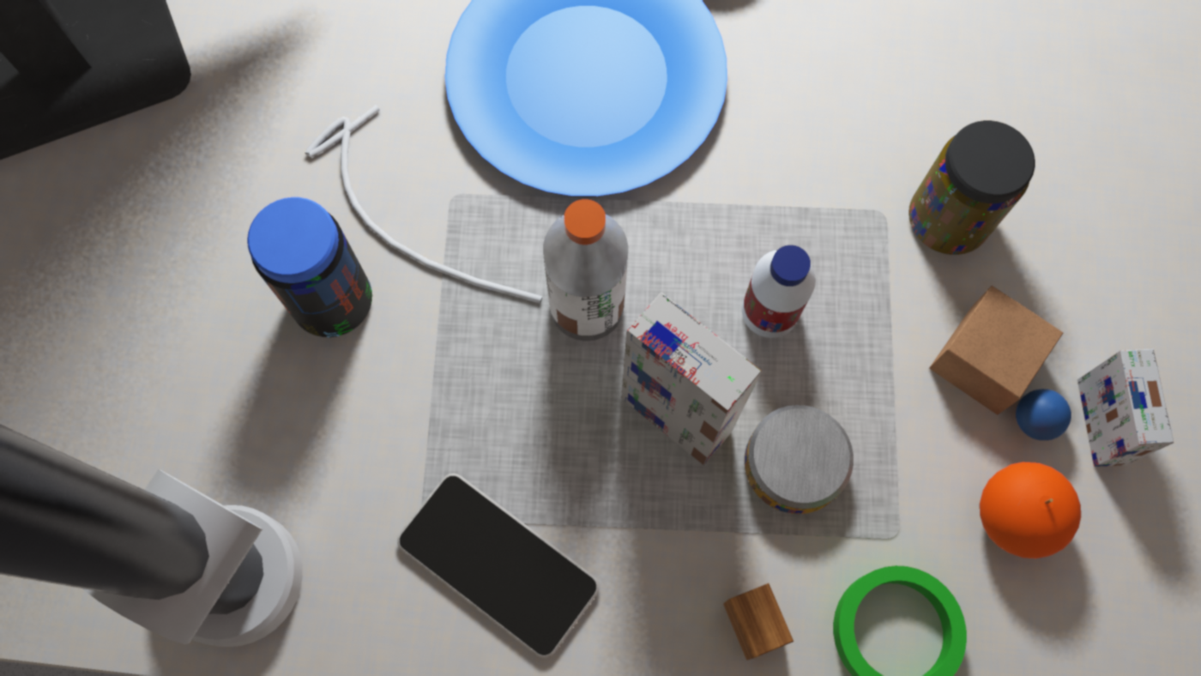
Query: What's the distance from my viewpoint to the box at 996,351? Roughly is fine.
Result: 91 centimetres
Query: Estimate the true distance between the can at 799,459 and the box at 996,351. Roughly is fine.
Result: 18 centimetres
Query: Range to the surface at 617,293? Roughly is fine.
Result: 89 centimetres
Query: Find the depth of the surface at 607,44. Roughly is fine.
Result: 105 centimetres
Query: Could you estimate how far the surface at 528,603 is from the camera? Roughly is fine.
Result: 89 centimetres
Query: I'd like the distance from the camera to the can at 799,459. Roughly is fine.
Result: 90 centimetres
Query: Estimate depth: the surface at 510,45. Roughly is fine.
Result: 105 centimetres
